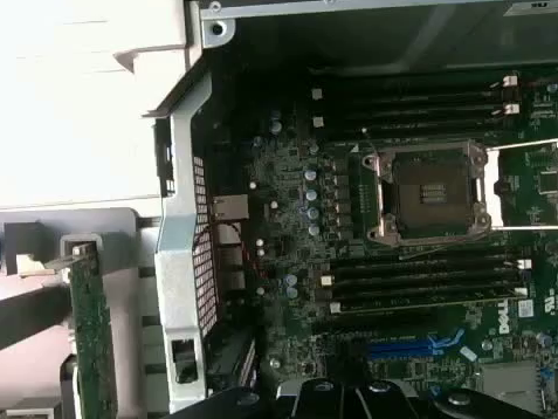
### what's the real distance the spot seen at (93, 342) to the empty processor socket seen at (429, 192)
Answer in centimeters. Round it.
26

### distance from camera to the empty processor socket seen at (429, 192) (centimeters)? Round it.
34

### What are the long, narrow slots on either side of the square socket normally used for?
Holding memory modules

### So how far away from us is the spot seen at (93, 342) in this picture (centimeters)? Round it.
32

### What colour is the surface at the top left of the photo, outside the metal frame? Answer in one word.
White

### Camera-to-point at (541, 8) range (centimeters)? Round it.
23

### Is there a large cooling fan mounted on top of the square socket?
No, the socket is uncovered.

